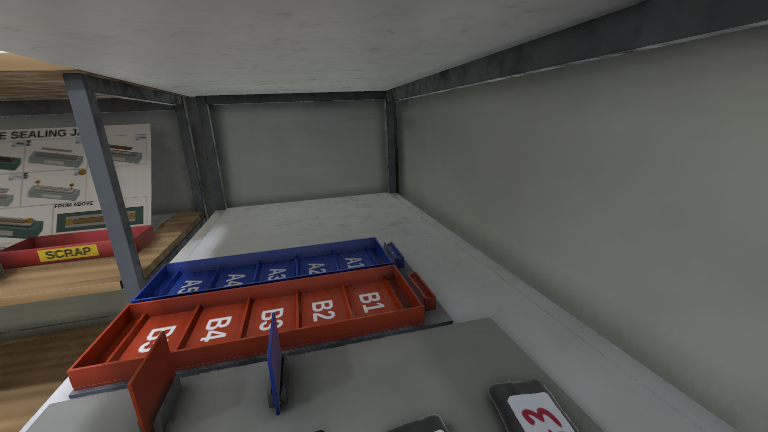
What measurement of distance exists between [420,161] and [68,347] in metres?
1.144

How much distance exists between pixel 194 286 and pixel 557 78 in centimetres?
60.9

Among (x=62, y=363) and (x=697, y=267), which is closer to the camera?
(x=697, y=267)

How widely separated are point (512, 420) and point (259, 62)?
0.518m

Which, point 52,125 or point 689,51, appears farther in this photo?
point 52,125

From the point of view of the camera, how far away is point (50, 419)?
29.8cm

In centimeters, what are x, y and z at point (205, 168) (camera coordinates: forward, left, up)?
(104.9, 55.5, 14.8)

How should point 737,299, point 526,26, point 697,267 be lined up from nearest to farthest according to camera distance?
point 737,299, point 697,267, point 526,26

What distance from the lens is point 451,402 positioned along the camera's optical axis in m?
0.297

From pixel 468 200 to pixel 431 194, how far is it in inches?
8.28

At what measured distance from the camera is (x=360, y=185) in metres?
1.185

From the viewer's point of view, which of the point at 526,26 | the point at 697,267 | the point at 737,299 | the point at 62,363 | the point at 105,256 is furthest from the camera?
the point at 62,363

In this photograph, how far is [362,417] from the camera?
0.286 meters

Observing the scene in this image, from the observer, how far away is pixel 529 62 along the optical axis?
1.387ft

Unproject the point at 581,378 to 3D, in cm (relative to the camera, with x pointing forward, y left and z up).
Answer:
(32.8, -19.2, -15.8)

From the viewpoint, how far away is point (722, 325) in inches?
11.46

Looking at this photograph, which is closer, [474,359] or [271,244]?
[474,359]

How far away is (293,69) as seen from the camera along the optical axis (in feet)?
1.841

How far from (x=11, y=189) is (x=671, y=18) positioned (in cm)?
124.7

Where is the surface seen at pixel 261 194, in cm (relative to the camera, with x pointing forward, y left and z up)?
(111.0, 40.3, 7.1)

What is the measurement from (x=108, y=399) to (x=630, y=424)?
1.525 ft

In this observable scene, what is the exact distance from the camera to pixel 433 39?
15.28 inches

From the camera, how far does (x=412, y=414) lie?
0.287 metres
